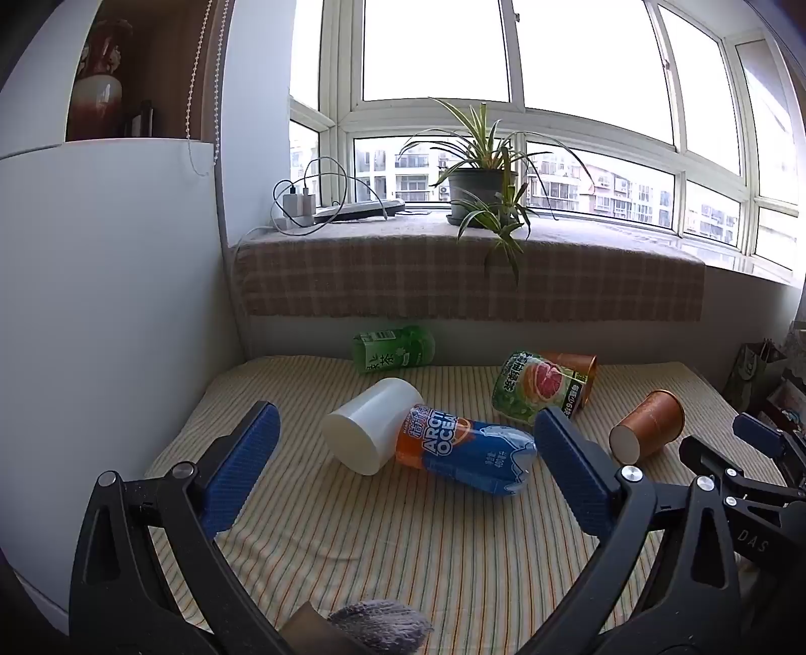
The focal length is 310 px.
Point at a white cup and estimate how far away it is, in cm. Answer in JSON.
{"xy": [365, 426], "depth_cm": 26.2}
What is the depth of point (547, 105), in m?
0.932
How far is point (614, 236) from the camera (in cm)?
53.2
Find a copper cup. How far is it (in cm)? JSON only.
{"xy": [648, 426], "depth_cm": 23.9}
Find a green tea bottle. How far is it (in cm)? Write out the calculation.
Position in the image: (393, 347)
Opposite edges: (353, 354), (434, 342)
Size in the image = sqrt((434 - 353)^2 + (354 - 342)^2) = 82 px
True size: about 12.3 cm
Depth = focal length * true size / size in the image = 310 * 12.3 / 82 = 46.5 cm
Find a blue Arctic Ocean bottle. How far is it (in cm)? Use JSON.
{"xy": [469, 453], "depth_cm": 24.4}
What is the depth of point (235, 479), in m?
0.070
